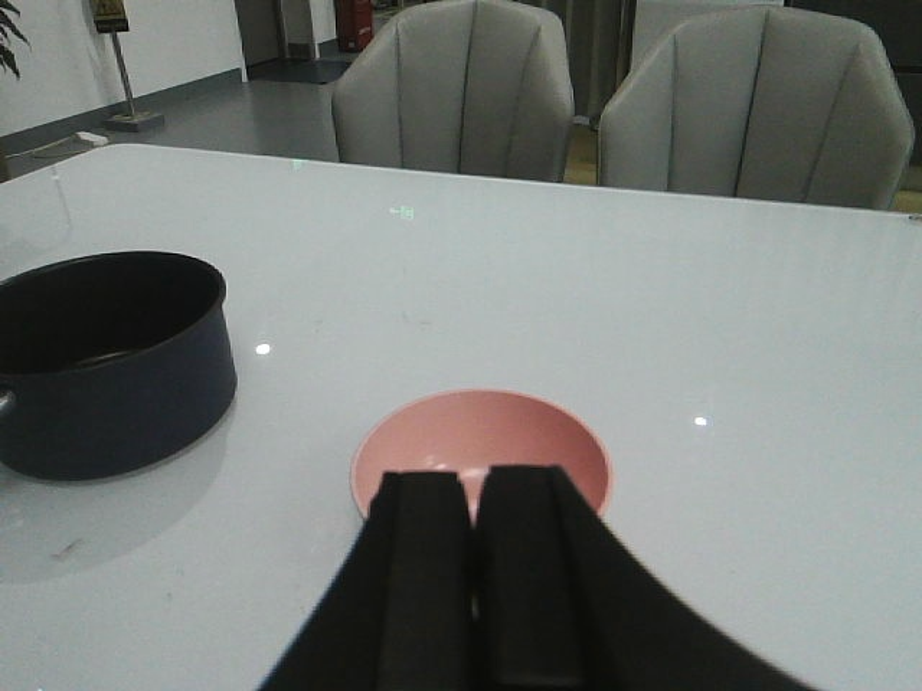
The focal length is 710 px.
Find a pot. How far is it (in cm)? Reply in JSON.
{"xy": [117, 363], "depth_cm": 40.4}
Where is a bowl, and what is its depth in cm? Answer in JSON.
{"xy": [468, 431], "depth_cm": 42.2}
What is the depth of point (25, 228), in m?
0.816
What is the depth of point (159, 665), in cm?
33.4
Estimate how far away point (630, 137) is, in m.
1.207
